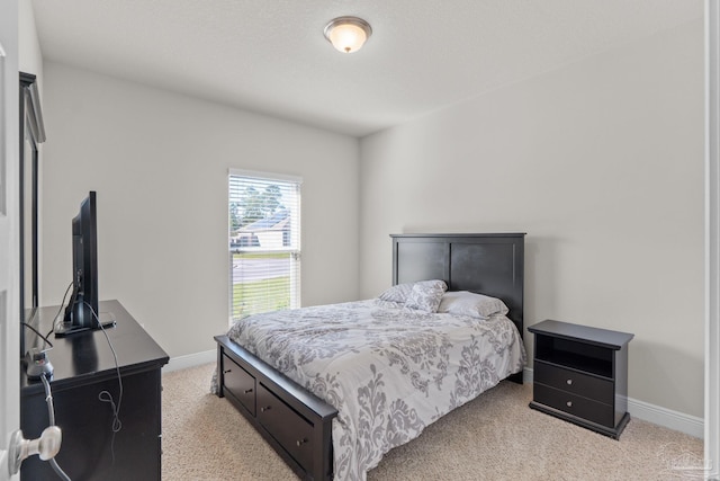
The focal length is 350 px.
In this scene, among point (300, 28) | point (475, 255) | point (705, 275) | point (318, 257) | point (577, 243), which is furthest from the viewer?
point (318, 257)

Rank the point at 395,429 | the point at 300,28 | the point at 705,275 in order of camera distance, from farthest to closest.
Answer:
1. the point at 300,28
2. the point at 395,429
3. the point at 705,275

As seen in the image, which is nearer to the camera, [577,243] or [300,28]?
[300,28]

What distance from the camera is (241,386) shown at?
2.48 metres

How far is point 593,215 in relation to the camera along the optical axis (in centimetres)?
273

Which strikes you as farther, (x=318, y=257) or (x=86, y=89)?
(x=318, y=257)

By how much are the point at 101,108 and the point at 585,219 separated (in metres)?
4.13

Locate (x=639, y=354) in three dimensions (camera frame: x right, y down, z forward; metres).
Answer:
(2.02, 0.82, 2.52)

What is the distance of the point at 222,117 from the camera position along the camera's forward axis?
363cm

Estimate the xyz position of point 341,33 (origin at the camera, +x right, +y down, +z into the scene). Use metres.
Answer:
(-0.12, -1.37, 2.30)

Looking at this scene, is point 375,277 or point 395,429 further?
point 375,277

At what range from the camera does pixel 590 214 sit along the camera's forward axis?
9.04 ft

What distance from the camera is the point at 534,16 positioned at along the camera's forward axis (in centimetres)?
223

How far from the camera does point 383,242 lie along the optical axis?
454cm

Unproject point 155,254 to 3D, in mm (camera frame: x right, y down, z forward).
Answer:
(-1900, 126, 3242)

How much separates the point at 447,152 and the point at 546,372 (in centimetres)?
231

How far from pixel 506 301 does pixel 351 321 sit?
1438mm

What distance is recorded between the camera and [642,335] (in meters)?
2.50

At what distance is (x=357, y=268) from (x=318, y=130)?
6.25ft

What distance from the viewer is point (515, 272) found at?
306 centimetres

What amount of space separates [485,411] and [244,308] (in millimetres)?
2580

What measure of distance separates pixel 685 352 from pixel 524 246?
1270mm

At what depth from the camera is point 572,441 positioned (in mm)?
2189
